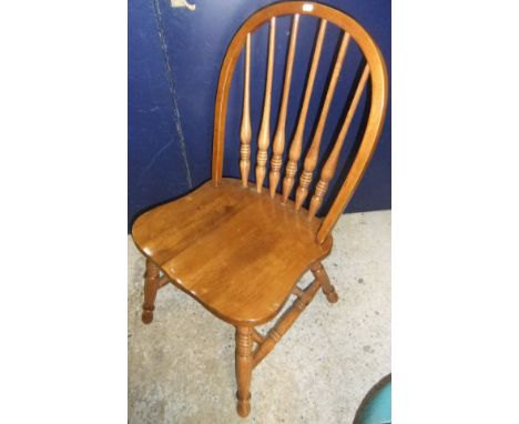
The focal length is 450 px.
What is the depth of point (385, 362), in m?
1.558
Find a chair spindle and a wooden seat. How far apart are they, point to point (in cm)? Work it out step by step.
Chair spindle: at (303, 119), depth ~ 123.8 cm
Wooden seat: at (231, 250), depth ~ 122.8 cm
Difference across the image ~ 41.0 cm
Depth difference = 123.8 - 122.8 = 1.0 cm
Distance = sqrt(difference across the image**2 + depth difference**2) = sqrt(41.0**2 + 1.0**2) = 41.0 cm
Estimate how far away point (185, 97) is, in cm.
152.8
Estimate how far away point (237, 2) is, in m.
1.341
